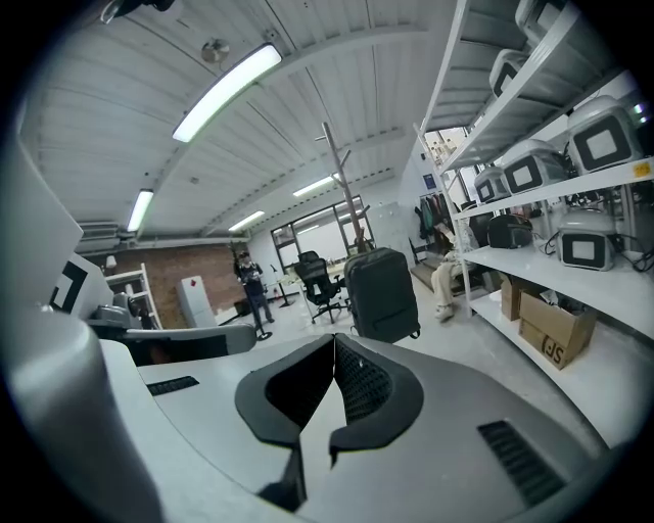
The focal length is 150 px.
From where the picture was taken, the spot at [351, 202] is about 71.7 cm away.
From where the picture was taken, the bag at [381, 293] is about 58.9 cm away.
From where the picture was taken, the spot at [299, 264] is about 227.8 cm away.
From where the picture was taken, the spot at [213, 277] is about 397.5 cm away.
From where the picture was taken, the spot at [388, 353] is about 7.4 cm away.
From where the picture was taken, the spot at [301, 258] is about 226.8 cm away.
